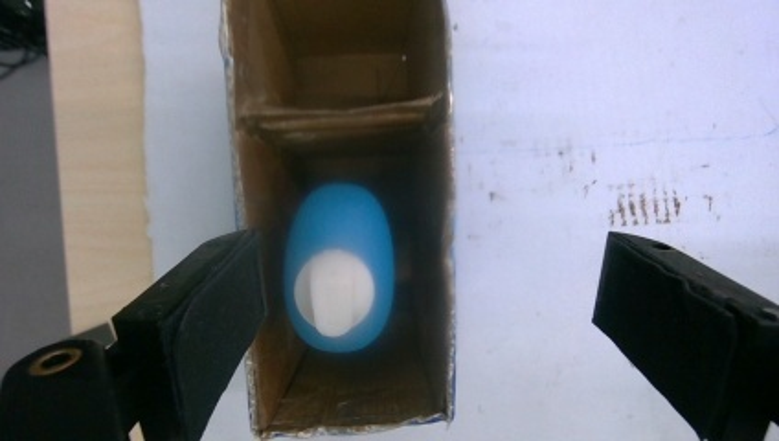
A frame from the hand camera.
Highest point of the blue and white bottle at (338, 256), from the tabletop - 8.0 inches.
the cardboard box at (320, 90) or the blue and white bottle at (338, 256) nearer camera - The blue and white bottle.
